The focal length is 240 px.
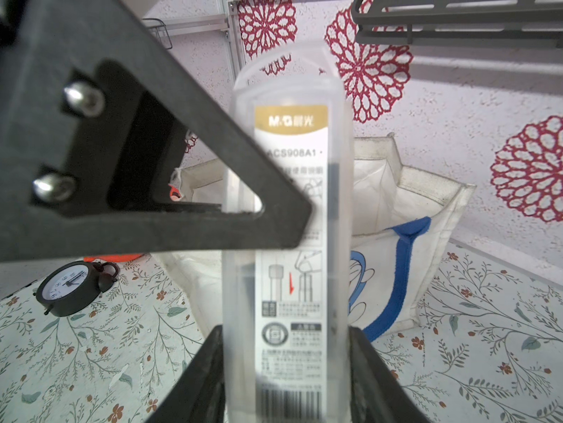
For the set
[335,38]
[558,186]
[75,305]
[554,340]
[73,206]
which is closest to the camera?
[73,206]

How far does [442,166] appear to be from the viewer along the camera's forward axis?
47.1 cm

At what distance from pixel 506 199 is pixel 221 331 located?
552 millimetres

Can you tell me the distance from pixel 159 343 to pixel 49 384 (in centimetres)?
15.1

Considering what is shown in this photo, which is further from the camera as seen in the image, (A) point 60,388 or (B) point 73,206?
(A) point 60,388

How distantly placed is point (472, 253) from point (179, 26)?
0.843 metres

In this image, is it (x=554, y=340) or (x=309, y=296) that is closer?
(x=309, y=296)

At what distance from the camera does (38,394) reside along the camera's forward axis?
0.349 m

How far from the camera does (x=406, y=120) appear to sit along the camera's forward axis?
477mm

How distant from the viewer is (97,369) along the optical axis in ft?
1.199

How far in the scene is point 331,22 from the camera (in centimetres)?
48.4

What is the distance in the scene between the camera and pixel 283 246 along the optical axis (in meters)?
0.072

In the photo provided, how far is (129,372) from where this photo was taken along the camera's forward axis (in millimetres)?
358

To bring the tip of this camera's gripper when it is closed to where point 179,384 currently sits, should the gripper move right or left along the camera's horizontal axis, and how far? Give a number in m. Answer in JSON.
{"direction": "left", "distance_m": 0.032}

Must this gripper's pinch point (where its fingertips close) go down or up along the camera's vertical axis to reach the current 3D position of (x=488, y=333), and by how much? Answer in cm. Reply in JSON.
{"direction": "down", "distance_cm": 12.2}

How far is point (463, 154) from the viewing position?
1.430ft

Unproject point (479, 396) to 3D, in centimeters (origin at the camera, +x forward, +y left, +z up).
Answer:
(29.8, -25.3, -22.0)

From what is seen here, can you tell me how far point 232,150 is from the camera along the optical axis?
0.213ft

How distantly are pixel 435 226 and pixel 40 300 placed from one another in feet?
2.033

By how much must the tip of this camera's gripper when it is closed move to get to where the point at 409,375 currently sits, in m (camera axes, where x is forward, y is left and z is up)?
(0.225, -0.171, -0.159)

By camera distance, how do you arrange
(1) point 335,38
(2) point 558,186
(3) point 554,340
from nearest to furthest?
(3) point 554,340
(2) point 558,186
(1) point 335,38

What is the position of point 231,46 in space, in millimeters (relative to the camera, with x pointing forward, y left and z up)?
(701, 148, 459)

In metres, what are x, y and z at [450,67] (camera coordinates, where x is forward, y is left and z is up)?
(0.385, -0.285, 0.226)

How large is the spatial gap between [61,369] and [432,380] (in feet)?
1.771

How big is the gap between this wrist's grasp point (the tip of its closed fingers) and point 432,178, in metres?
0.239

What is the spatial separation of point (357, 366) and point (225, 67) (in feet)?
2.688

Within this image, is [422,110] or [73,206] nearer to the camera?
[73,206]
